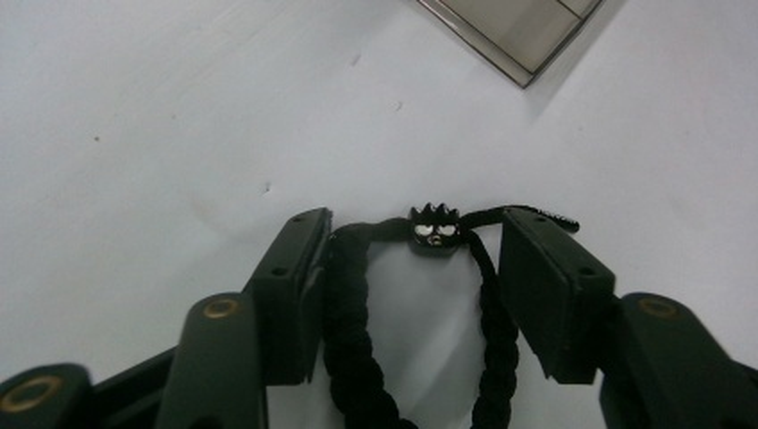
How wide is the small spiky cartoon-face charm, for grasping purposes? Tell me briefly.
The physical width of the small spiky cartoon-face charm comes out to 0.013 meters.
